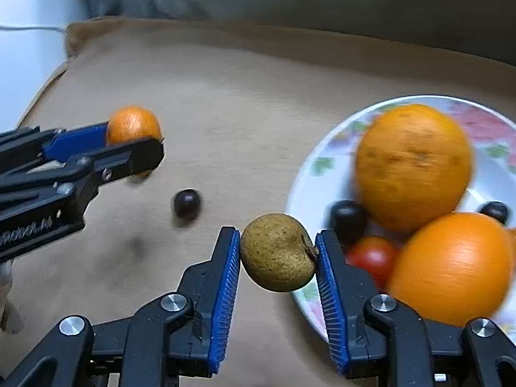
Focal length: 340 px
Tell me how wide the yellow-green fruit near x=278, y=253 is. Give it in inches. 1.0 inches
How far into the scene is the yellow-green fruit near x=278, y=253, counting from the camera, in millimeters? 111 millimeters
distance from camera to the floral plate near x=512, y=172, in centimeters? 18.3 centimeters
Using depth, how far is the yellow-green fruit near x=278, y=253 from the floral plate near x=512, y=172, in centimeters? 17.4 centimeters
